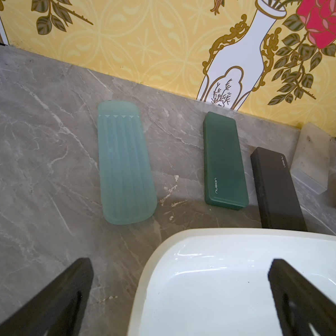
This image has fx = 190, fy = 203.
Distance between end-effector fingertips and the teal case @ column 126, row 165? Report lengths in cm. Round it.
My estimate: 23 centimeters.
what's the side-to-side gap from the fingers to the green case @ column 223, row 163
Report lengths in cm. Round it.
Best guess: 8 centimeters right.
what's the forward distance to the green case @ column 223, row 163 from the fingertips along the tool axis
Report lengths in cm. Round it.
Approx. 24 centimeters.
